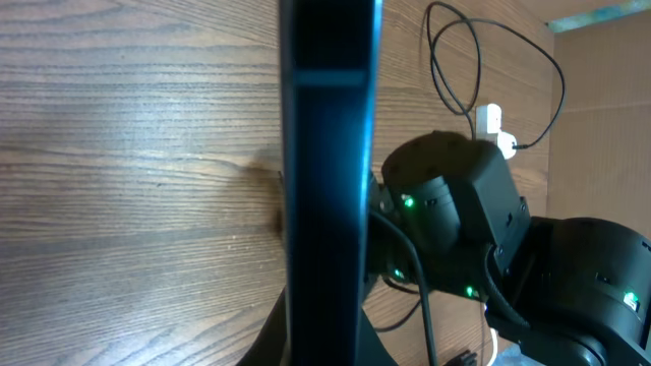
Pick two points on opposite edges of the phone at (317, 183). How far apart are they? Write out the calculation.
Real span ≈ 1.2 cm
Edge pixels: (285, 183), (367, 183)
Apparent span = 367 - 285 = 82 px
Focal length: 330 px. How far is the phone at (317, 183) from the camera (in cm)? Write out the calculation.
Distance from the camera = focal length × real span / apparent span = 330 × 1.2 / 82 = 4.8 cm
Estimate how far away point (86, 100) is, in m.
0.257
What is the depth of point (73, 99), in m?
0.252
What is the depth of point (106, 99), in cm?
26.5
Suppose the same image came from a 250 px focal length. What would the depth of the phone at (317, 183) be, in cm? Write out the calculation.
Distance from the camera = focal length × real span / apparent span = 250 × 1.2 / 82 = 3.7 cm
